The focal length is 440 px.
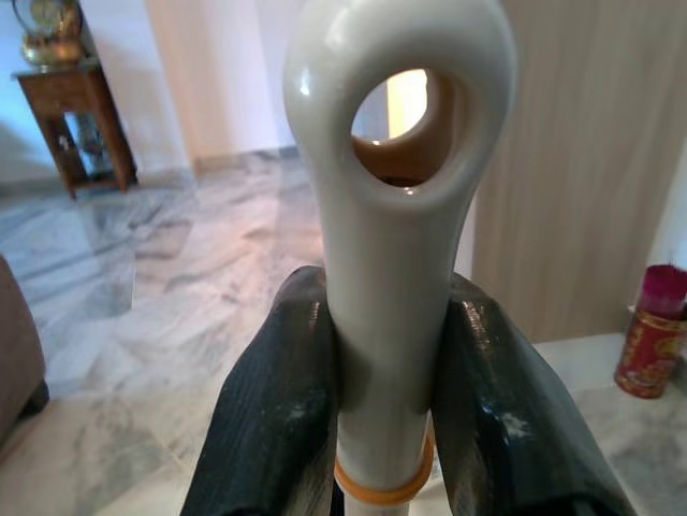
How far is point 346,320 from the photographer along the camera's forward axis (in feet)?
0.230

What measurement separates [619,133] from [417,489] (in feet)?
3.269

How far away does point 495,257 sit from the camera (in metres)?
1.014

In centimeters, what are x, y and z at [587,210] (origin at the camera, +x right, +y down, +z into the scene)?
(52.7, -10.4, 97.0)

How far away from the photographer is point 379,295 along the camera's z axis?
0.065m

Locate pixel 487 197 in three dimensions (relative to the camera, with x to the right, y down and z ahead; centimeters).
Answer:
(29.2, -12.7, 92.9)

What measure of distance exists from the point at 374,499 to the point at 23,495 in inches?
45.90

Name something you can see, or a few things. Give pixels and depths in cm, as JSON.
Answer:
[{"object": "broom handle", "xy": [391, 215], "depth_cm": 5.8}]

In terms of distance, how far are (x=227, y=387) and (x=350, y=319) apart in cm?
2.1

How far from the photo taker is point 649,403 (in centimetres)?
98.5

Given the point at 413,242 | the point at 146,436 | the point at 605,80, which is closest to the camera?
the point at 413,242

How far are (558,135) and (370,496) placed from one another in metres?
0.929

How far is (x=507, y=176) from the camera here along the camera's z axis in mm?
908

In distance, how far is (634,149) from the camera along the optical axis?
90.7 centimetres

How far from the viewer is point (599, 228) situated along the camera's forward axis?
1001 millimetres

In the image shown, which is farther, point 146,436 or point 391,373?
point 146,436

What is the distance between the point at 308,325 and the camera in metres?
0.069

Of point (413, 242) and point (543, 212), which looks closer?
point (413, 242)
